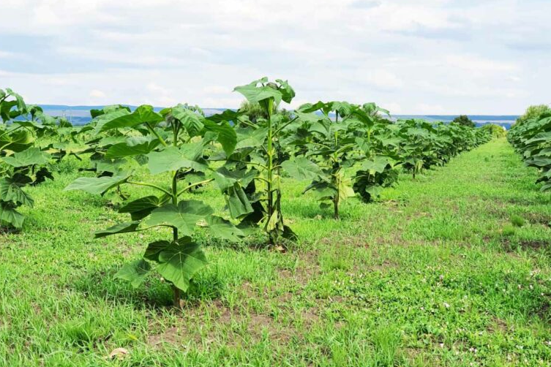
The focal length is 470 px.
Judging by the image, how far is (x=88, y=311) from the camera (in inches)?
121

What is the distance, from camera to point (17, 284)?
366 centimetres

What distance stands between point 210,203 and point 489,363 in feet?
17.7

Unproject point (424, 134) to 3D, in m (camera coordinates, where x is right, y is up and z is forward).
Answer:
(3.11, 1.03, 9.73)

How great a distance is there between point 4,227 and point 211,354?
13.2 ft

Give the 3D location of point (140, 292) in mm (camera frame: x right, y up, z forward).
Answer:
(-1013, -823, 3518)

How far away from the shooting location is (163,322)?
3058 mm

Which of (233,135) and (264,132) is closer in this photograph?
(233,135)

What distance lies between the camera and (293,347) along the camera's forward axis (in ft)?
9.24

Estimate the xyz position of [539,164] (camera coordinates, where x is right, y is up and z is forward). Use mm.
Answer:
(3251, 230, 5742)

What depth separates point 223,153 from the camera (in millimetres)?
4292

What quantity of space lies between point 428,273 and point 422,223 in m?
2.13

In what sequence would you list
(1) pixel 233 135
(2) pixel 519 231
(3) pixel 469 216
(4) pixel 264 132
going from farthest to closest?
1. (3) pixel 469 216
2. (2) pixel 519 231
3. (4) pixel 264 132
4. (1) pixel 233 135

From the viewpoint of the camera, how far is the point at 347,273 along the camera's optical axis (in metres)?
4.14

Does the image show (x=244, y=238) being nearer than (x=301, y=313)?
No

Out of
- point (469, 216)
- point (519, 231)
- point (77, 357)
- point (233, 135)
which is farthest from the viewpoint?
point (469, 216)

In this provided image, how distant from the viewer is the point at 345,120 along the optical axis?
6741 millimetres

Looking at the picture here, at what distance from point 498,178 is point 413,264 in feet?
29.2

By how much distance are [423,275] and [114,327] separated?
102 inches

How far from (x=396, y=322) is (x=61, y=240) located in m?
3.70

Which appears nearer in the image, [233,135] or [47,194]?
[233,135]

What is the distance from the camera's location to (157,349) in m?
2.73

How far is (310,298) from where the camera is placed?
3563 mm
